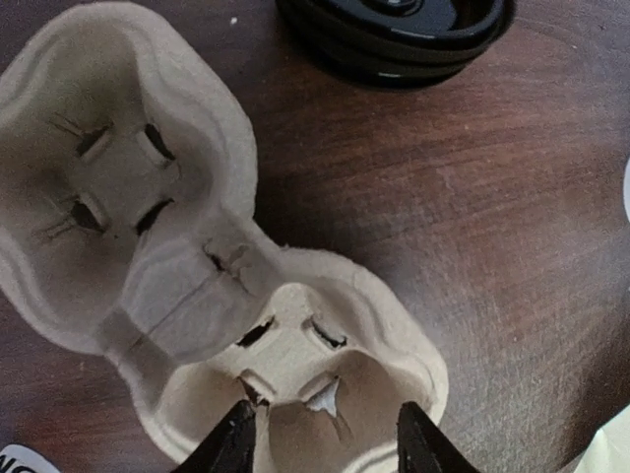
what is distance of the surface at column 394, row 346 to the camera 107 millimetres
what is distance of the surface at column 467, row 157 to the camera 146 millimetres
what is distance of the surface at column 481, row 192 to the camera 150 millimetres
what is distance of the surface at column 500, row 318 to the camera 165 millimetres
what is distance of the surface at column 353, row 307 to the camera 105 millimetres
